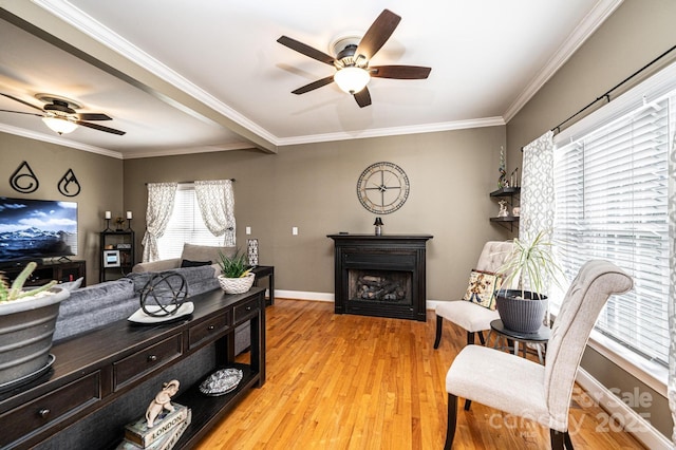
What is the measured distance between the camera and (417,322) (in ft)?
11.8

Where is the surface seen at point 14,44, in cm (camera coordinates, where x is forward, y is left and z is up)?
(221, 255, 142)

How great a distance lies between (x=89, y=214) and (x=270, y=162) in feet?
11.4

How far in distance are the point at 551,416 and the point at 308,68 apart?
9.63ft

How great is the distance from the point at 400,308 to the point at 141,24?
381 centimetres

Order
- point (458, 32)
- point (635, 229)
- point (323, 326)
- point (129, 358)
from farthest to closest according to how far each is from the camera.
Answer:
point (323, 326) → point (458, 32) → point (635, 229) → point (129, 358)

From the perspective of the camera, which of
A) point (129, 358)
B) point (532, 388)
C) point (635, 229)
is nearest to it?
point (129, 358)

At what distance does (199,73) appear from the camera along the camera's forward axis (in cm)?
268

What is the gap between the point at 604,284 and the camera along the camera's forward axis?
46.4 inches

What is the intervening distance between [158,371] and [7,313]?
2.24ft

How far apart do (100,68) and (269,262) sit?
3.24 m

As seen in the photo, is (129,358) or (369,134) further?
(369,134)

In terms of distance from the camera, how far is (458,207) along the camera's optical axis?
3.97 metres

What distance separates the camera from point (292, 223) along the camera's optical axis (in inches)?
184

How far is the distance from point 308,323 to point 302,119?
8.84ft

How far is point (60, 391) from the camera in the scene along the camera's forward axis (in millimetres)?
919

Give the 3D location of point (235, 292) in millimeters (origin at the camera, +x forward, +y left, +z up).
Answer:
(1984, 728, -474)

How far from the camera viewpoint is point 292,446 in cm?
158

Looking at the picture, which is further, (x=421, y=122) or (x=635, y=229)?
(x=421, y=122)

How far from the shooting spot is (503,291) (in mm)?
2006

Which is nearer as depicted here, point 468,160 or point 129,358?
point 129,358

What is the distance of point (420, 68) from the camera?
2.13 meters

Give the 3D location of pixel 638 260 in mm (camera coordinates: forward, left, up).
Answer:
(1679, -1797, -212)
